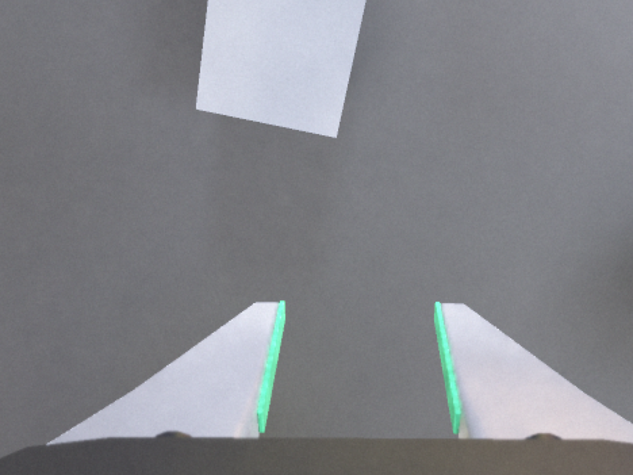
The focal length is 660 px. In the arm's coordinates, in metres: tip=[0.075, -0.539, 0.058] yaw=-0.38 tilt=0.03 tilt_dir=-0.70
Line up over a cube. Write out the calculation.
Cube: pixel (279, 41)
Spot straight below the gripper: (351, 93)
Error right in the image: about -0.022 m
Error up in the image: about 0.029 m
Image right, in the arm's axes = (cos(yaw), sin(yaw)) = (cos(-0.38), sin(-0.38)) = (0.929, -0.371)
Image up, in the arm's axes = (-sin(yaw), cos(yaw)) = (0.371, 0.929)
Move = error right * image right + error up * image up = -0.022 * (0.929, -0.371) + 0.029 * (0.371, 0.929) = (-0.010, 0.035) m
Goal = tip + move = (0.075, -0.539) + (-0.010, 0.035) = (0.065, -0.504) m
Length of the move = sqrt((-0.010)^2 + 0.035^2) = 0.036 m
Lined up before moving (within 0.02 m)? 0.036 >= 0.02, so no
